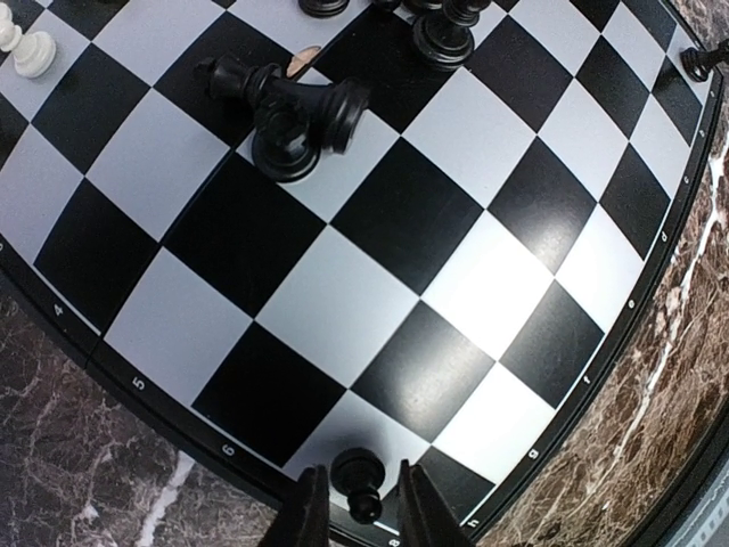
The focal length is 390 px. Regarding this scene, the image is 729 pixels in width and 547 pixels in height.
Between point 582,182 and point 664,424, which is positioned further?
point 664,424

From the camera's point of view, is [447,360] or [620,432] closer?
[447,360]

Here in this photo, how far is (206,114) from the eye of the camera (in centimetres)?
9.4

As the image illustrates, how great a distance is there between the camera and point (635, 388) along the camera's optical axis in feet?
0.45

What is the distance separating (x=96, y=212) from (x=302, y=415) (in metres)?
0.08

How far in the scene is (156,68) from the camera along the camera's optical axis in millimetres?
91

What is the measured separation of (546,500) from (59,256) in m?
0.20

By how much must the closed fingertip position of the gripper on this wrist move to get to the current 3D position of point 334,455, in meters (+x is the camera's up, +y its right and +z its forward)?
(0.002, -0.008, 0.012)

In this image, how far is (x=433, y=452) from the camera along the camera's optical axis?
10.8 centimetres

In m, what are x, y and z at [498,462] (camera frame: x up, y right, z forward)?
(-0.061, 0.047, 0.112)

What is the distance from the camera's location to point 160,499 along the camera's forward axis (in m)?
0.11

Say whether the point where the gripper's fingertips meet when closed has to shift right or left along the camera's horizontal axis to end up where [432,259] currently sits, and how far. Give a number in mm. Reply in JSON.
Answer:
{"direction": "right", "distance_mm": 19}

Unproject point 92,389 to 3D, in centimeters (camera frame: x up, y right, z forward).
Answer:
(-3.9, -8.9, 10.9)

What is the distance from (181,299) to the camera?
9.6 centimetres

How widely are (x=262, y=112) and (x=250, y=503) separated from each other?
4.85 inches

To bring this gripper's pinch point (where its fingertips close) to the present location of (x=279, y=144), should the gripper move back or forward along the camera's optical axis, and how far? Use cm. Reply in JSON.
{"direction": "back", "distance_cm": 1.8}

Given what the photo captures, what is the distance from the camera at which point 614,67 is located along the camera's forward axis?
0.11 meters

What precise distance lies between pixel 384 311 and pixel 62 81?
4.77 inches

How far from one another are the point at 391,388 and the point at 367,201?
0.168ft

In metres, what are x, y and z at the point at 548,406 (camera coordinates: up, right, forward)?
(-0.043, 0.064, 0.113)

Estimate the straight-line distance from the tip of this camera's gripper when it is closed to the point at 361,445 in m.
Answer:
0.01

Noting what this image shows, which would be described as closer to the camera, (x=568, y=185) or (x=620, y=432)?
(x=568, y=185)

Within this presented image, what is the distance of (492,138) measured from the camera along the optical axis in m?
0.10

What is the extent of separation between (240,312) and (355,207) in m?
0.04

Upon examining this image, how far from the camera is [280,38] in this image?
0.10 meters
